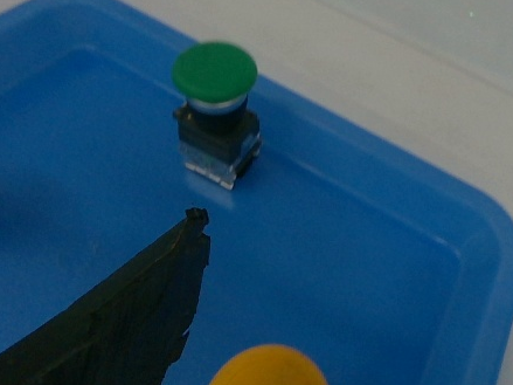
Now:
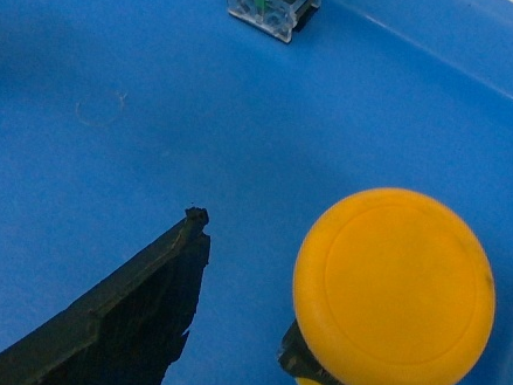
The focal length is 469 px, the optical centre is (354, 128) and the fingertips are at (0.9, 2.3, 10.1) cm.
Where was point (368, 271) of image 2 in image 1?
out of view
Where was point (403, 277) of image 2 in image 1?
out of view
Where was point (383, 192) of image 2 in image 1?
[264, 350]
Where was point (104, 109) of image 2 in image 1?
[79, 257]
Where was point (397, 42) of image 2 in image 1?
[320, 181]
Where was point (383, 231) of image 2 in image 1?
[260, 379]
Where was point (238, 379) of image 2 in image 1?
out of view
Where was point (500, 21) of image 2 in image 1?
[397, 168]
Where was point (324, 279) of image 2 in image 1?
out of view
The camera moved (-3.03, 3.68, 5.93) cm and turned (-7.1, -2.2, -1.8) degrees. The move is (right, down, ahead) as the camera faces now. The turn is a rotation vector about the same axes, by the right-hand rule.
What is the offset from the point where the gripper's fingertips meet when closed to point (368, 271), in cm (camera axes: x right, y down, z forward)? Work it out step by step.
In image 1: out of view, so can't triangulate
Depth by eye ≈ 8.5 cm
Right of the camera = (x - centre x) × depth / focal length = (368 - 354) × 8.5 / 469 = 0.3 cm
Down from the camera = (y - centre y) × depth / focal length = (271 - 128) × 8.5 / 469 = 2.6 cm
From the fingertips = (right, down, depth) - fingertips = (0.3, 2.6, 8.5) - (0.9, 2.3, 10.1) = (-0.6, 0.3, -1.6) cm
Between the fingers? yes
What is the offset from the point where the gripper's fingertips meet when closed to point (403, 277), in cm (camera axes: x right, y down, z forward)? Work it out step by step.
In image 1: out of view, so can't triangulate
Depth by eye ≈ 8.5 cm
Right of the camera = (x - centre x) × depth / focal length = (403 - 354) × 8.5 / 469 = 0.9 cm
Down from the camera = (y - centre y) × depth / focal length = (277 - 128) × 8.5 / 469 = 2.7 cm
From the fingertips = (right, down, depth) - fingertips = (0.9, 2.7, 8.5) - (0.9, 2.3, 10.1) = (0.0, 0.4, -1.6) cm
Between the fingers? yes
